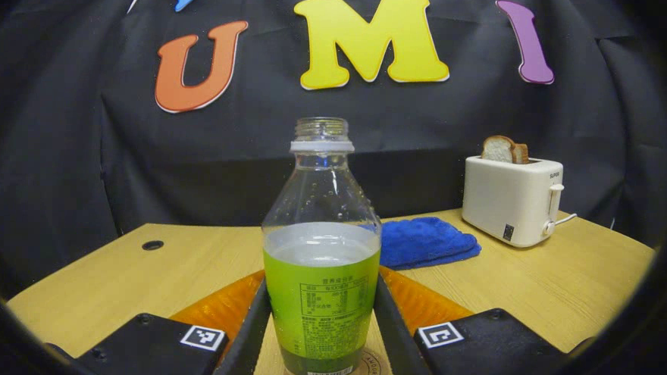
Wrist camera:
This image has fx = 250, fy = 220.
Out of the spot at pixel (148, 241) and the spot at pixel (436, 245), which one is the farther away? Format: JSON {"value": "spot at pixel (148, 241)"}
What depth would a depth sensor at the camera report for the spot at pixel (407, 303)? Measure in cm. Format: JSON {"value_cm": 9.4}
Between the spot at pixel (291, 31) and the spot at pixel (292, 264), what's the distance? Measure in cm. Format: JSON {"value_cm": 56.4}
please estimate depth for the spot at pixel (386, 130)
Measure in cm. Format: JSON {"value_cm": 47.1}
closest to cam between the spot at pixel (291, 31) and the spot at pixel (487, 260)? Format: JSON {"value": "spot at pixel (487, 260)"}
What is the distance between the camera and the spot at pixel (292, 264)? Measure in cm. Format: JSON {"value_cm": 9.2}
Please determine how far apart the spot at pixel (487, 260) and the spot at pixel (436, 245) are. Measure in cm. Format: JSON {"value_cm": 9.6}
